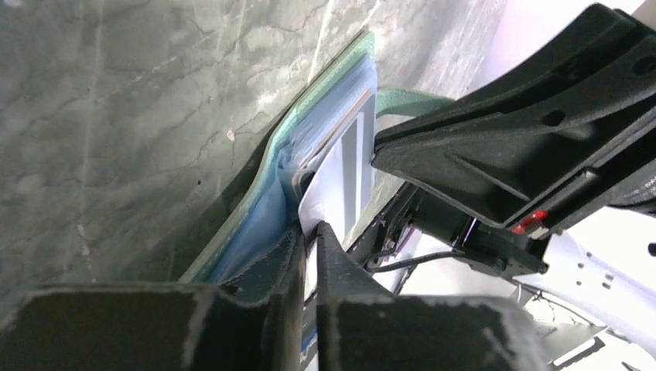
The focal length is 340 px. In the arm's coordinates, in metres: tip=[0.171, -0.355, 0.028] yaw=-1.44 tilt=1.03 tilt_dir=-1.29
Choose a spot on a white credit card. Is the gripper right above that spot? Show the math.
White credit card: pixel (340, 185)
Spot straight below the gripper: (313, 226)
Gap right in the picture ≈ 0.020 m
Gap up in the picture ≈ 0.012 m
Picture right, in the arm's axes = (cos(yaw), sin(yaw)) = (cos(-1.44), sin(-1.44)) = (0.130, -0.991)
Picture up, in the arm's axes = (-sin(yaw), cos(yaw)) = (0.991, 0.130)
Move = gap right × picture right + gap up × picture up = 0.020 × (0.130, -0.991) + 0.012 × (0.991, 0.130) = (0.014, -0.018) m
Target = tip + move = (0.171, -0.355) + (0.014, -0.018) = (0.185, -0.373) m
Distance to move = √(0.014² + (-0.018)²) = 0.023 m
Lined up (within 0.02 m)? 0.023 ≥ 0.02, so no
